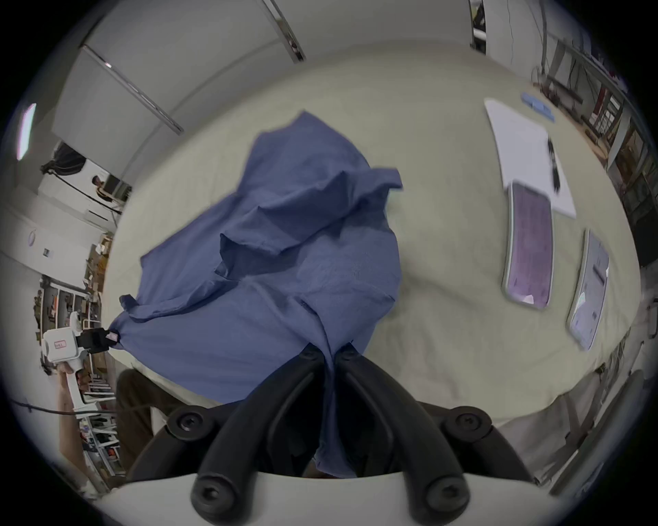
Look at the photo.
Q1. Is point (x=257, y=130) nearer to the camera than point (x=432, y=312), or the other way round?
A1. point (x=432, y=312)

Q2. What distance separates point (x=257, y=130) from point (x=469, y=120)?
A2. 428 mm

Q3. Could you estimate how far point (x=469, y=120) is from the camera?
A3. 210 mm

